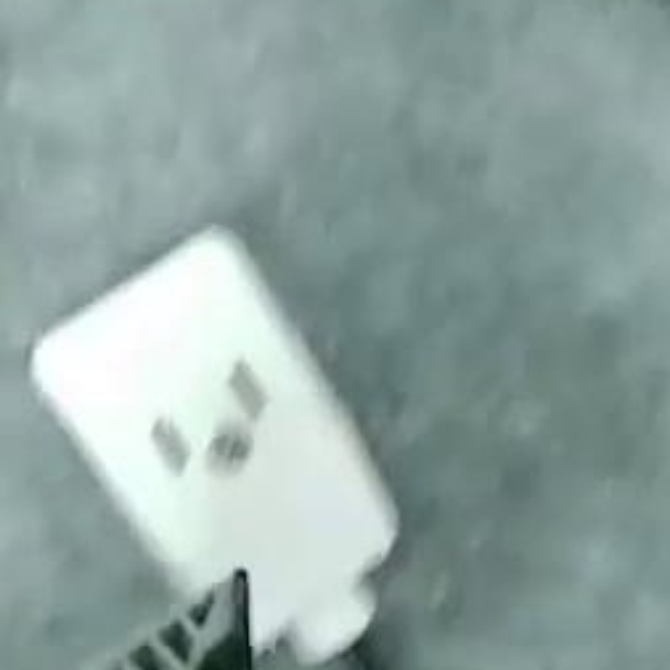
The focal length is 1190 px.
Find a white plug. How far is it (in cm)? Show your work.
Pixel: (184, 380)
Edges: (136, 529), (336, 399)
Size in the image = sqrt((336 - 136)^2 + (529 - 399)^2) = 239 px
Physical size ≈ 3.2 cm
Distance from the camera = focal length * physical size / size in the image = 1190 * 3.2 / 239 = 15.9 cm
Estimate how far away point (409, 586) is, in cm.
18.2
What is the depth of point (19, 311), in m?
0.17
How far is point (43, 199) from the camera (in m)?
0.17
